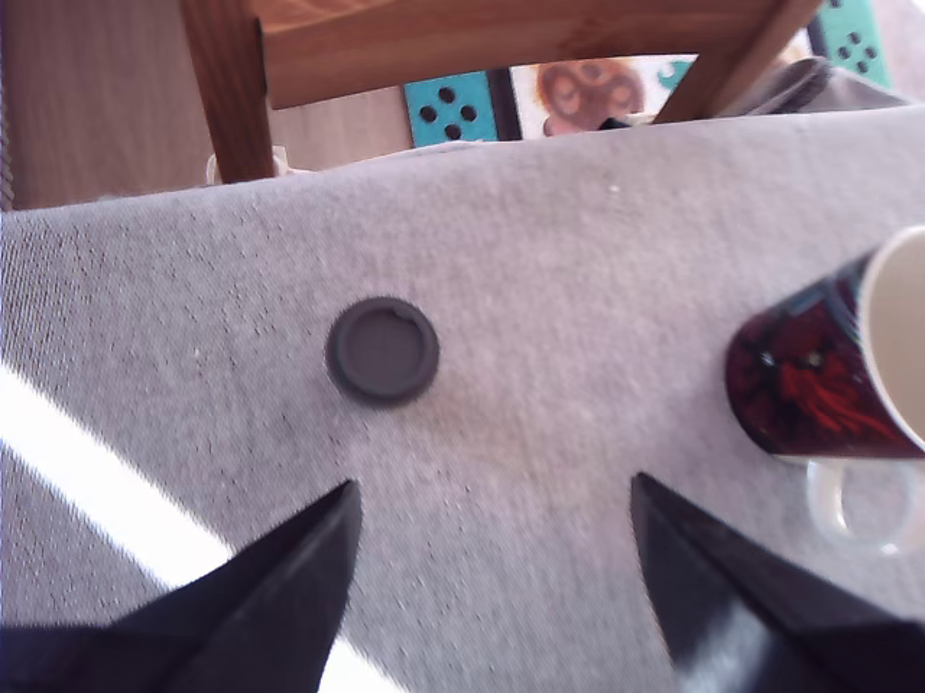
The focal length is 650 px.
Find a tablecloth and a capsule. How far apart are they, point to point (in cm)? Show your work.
Tablecloth: pixel (578, 289), depth ≈ 26.4 cm
Capsule: pixel (383, 351), depth ≈ 19.8 cm
Gap across the image ≈ 7.5 cm
Depth gap = 26.4 - 19.8 = 6.6 cm
Distance = √(gap across the image² + depth gap²) = √(7.5² + 6.6²) = 10.0 cm
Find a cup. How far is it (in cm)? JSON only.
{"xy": [833, 368], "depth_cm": 21.2}
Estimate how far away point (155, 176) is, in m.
0.870
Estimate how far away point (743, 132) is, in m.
0.303
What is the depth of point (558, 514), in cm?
24.2
